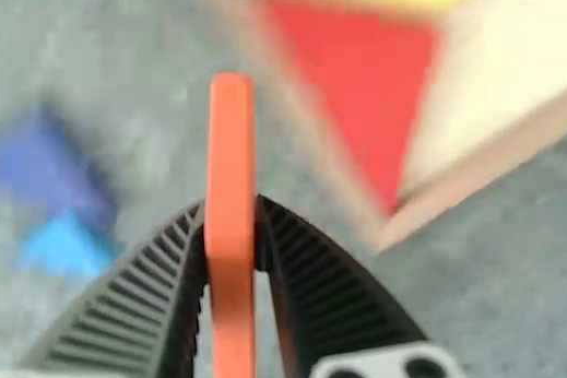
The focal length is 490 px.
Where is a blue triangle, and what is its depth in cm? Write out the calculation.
Position in the image: (63, 249)
Endpoints: (29, 236), (112, 253)
Size in the image = sqrt((112 - 29)^2 + (253 - 236)^2) = 85 px
Real size: about 3.2 cm
Distance = focal length * real size / size in the image = 490 * 3.2 / 85 = 18.4 cm
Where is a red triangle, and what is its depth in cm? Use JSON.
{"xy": [363, 58], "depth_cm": 15.9}
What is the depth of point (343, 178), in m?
0.176
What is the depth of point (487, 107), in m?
0.167
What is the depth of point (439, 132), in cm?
17.0
